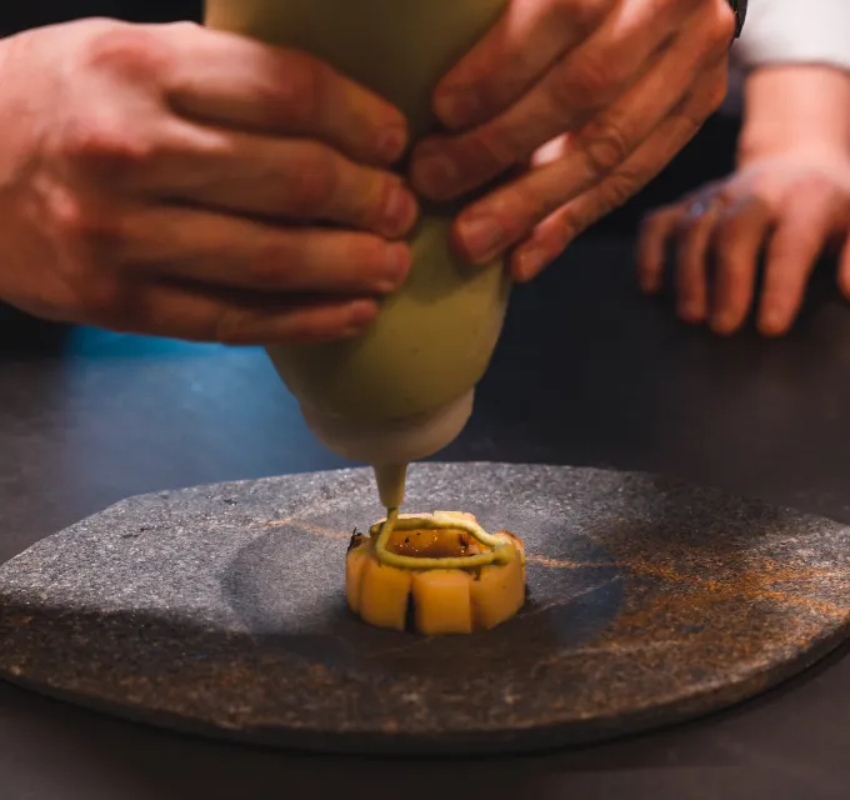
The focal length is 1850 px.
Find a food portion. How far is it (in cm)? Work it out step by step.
Location: (434, 574)
Endpoints: (345, 571), (524, 578)
Size in pixels = sqrt((524 - 345)^2 + (578 - 571)^2) = 179 px
Physical size ≈ 5.1 cm
Distance = focal length * physical size / size in pixels = 1850 * 5.1 / 179 = 52.7 cm
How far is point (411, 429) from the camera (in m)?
0.506
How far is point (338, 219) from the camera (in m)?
0.459
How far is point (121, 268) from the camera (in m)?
0.470
